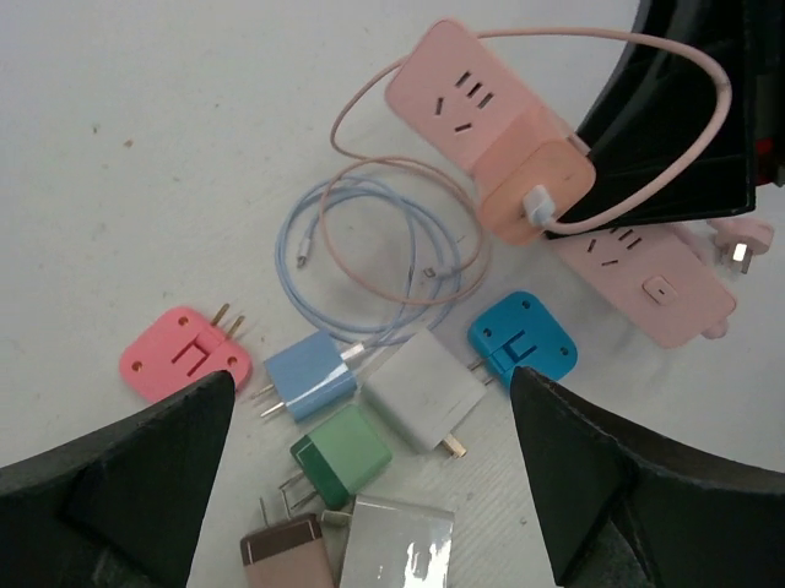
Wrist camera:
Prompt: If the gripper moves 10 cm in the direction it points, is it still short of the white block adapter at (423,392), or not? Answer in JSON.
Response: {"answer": false}

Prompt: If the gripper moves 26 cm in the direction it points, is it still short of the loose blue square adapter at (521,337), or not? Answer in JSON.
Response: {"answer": false}

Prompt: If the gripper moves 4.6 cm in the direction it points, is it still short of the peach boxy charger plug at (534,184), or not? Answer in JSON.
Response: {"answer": true}

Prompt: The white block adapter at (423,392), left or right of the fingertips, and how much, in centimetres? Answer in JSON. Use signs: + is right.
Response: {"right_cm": 2}

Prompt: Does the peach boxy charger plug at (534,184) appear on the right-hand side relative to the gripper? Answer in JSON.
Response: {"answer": true}

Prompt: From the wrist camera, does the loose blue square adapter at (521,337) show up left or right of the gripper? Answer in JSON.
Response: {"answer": "right"}

